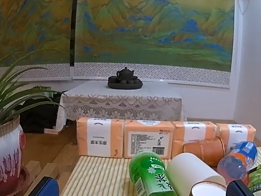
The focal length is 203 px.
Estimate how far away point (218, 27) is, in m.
1.648
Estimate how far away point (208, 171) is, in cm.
29.8
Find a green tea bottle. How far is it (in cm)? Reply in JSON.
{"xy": [153, 186], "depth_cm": 28.4}
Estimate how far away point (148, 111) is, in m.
1.143
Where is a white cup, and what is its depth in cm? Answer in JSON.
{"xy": [196, 174], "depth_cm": 29.7}
